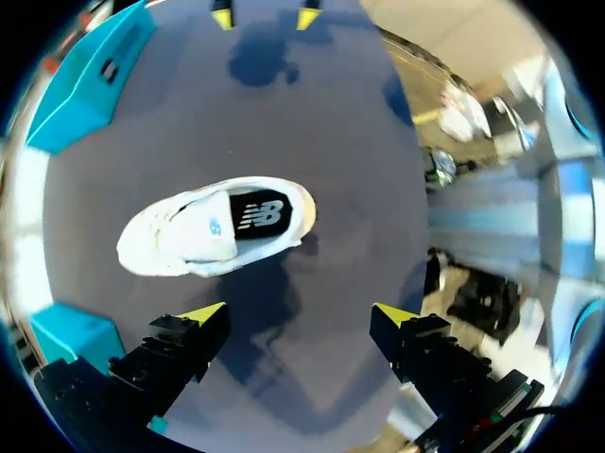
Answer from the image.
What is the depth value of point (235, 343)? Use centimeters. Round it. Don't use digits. twenty-eight centimetres
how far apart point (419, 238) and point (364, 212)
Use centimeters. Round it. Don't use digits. fourteen centimetres
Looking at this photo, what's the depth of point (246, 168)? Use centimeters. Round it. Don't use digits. twenty-eight centimetres
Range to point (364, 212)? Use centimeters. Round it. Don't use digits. thirty-two centimetres
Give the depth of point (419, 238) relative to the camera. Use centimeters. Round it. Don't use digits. thirty-four centimetres
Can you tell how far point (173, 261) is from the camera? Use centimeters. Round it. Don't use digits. eighteen centimetres
